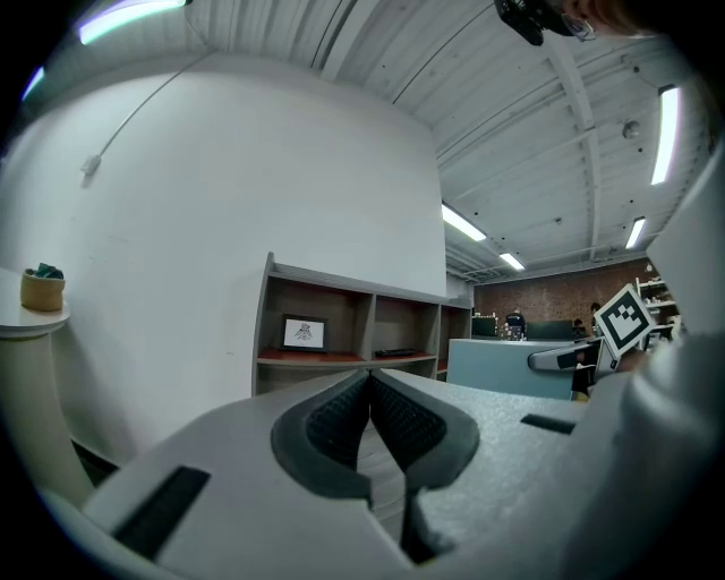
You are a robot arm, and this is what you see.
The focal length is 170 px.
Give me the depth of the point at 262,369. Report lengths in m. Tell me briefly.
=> 0.444 metres from the camera.
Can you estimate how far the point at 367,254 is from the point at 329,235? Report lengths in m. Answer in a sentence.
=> I get 0.171 metres.
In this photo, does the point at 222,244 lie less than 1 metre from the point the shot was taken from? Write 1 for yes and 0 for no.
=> 1
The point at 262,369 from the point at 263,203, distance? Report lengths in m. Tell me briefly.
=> Straight line: 0.551 metres.
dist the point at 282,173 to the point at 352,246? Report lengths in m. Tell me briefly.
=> Around 0.400 metres.
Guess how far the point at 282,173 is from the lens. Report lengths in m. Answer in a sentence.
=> That's 0.549 metres.
